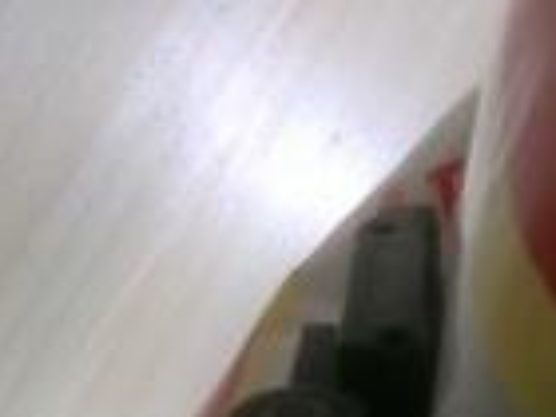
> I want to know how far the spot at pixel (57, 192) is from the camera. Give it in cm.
25.4
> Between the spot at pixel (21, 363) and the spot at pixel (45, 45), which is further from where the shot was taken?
spot at pixel (21, 363)
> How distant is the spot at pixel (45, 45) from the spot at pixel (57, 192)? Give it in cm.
4.6
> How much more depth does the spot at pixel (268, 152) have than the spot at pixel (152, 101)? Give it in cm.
7.0
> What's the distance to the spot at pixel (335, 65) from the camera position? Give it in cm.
35.2
